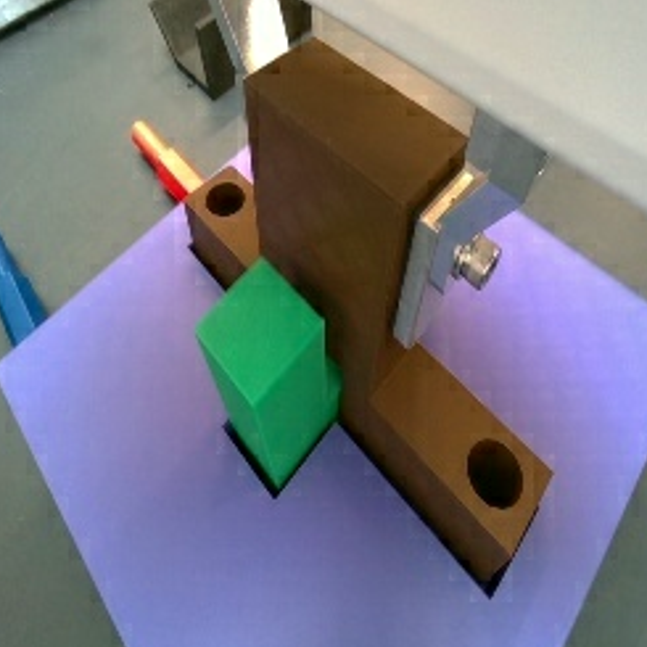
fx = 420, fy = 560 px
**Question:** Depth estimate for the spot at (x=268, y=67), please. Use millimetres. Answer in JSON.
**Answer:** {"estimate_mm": 132}

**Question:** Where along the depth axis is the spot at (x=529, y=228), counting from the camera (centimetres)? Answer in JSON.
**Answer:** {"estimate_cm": 21.6}

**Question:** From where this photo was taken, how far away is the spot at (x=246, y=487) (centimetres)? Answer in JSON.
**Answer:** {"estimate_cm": 16.4}

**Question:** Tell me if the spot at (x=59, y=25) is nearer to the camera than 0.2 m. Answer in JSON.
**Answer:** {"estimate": false}

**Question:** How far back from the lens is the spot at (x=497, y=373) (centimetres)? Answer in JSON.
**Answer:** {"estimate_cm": 18.1}

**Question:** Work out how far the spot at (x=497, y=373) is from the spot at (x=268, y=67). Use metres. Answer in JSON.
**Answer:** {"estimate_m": 0.131}

